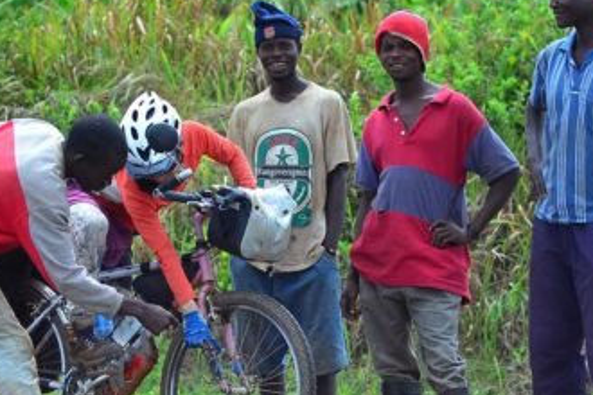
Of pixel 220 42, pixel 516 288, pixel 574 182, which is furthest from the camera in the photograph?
pixel 220 42

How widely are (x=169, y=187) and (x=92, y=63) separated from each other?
36.6ft

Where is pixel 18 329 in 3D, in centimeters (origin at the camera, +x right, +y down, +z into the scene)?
(-110, 52, 1466)

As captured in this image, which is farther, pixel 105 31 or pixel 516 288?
pixel 105 31

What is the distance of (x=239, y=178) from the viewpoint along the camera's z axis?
50.8 ft

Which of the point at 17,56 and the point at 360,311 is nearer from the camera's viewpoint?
the point at 360,311

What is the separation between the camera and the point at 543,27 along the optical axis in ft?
79.2

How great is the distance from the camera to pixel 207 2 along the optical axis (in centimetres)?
2705

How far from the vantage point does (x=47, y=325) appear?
1539cm

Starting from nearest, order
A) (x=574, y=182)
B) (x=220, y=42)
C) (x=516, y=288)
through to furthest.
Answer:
(x=574, y=182) < (x=516, y=288) < (x=220, y=42)

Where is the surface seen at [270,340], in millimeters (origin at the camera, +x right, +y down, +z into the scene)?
(-106, 581, 15122)

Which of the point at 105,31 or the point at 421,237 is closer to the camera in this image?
the point at 421,237

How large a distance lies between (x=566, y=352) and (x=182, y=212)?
877 cm

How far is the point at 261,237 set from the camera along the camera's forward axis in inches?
592

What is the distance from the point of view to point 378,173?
611 inches

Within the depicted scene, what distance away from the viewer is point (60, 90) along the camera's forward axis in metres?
25.9

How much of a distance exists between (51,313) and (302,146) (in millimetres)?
1407

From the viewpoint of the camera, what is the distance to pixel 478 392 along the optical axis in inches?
817

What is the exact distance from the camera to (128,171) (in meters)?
15.1

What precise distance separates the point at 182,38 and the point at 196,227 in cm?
1052

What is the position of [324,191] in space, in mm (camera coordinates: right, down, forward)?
(119, -27, 15933)

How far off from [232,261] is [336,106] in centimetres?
89

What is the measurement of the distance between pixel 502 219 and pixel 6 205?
8208mm
